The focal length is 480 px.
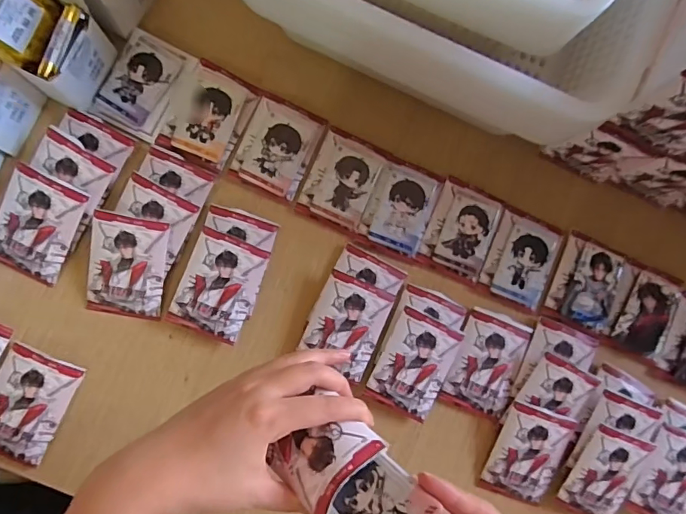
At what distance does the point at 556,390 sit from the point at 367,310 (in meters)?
0.224

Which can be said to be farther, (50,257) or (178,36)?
(178,36)

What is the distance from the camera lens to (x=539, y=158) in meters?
0.543

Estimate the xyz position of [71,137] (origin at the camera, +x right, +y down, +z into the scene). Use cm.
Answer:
(-27.0, -11.9, 48.3)

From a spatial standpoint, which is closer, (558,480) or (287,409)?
(287,409)

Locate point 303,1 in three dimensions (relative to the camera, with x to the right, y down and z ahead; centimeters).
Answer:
(-3.3, -21.5, 41.0)

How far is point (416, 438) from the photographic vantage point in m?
0.519

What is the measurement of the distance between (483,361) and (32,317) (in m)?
0.471

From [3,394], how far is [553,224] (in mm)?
611

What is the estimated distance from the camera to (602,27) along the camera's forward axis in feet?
1.428

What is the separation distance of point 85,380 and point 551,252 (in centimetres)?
51.4

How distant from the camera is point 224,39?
525 millimetres

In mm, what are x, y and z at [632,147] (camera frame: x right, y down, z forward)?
(276, -104, 457)

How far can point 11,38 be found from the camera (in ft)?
1.361

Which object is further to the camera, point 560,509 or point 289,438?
point 560,509

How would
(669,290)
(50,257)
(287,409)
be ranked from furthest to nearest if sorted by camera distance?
(669,290) → (50,257) → (287,409)

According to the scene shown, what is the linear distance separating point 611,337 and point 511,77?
31.6 centimetres

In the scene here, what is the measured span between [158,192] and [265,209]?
106mm

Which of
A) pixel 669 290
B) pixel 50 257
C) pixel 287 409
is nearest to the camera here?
pixel 287 409

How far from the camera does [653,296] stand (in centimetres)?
52.7

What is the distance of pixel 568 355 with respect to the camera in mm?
522

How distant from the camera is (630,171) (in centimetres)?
51.3

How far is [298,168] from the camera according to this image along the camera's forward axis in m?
0.509
